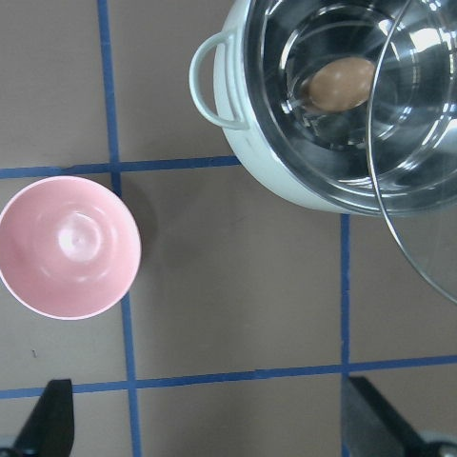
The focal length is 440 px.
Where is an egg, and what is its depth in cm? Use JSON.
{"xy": [340, 88], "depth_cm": 37.6}
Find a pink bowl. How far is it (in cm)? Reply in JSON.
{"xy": [67, 237], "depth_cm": 44.8}
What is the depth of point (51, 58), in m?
0.43
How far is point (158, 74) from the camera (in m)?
0.44
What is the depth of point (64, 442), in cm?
13.5
